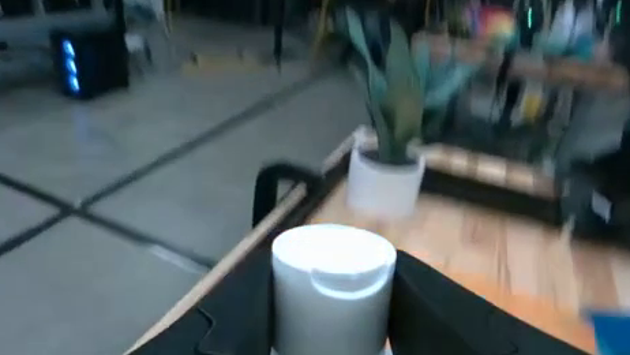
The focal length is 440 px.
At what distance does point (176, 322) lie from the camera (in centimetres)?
6.7

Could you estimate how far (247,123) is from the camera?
3.051 metres

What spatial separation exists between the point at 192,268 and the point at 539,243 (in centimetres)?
137.6

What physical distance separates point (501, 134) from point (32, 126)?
294.2cm

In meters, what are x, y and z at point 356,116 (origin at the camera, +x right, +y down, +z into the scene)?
(0.306, -0.451, 3.354)

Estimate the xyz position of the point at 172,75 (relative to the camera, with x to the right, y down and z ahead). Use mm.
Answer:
(-1247, -885, 3827)

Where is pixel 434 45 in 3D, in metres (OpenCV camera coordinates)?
(0.472, -0.522, 1.802)

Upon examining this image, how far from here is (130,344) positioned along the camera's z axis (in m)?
1.343

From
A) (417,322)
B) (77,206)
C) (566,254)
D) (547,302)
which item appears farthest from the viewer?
(77,206)

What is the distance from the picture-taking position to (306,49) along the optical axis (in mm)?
4949

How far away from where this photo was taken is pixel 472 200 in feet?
2.133

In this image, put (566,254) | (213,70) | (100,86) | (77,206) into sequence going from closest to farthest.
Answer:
(566,254) < (77,206) < (100,86) < (213,70)

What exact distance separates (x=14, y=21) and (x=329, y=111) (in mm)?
2185

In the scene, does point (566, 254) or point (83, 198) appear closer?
point (566, 254)

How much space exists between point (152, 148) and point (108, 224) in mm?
787

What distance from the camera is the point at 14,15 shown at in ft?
9.182

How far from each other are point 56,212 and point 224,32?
3.995 metres

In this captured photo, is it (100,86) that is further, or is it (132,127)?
(100,86)

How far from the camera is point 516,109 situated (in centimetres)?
295.9

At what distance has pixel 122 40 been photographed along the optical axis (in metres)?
3.218

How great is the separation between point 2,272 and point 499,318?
6.319 ft

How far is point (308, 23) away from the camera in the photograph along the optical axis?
4742mm

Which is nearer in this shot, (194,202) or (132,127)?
(194,202)
